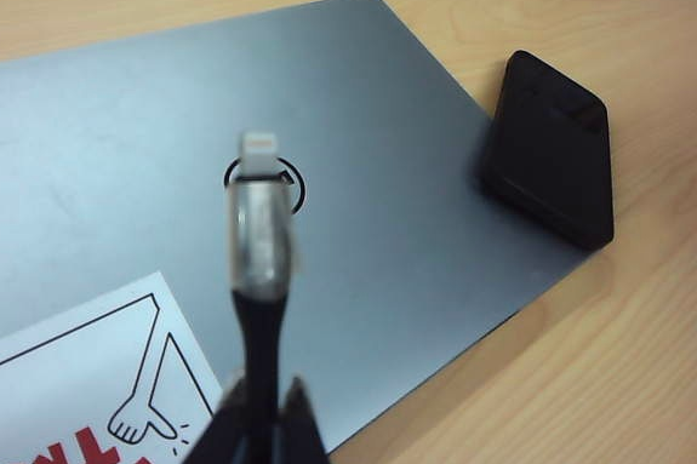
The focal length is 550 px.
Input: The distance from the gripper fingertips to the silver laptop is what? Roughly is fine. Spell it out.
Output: Seven inches.
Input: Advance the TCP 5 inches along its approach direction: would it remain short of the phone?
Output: Yes.
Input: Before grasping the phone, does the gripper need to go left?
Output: No.
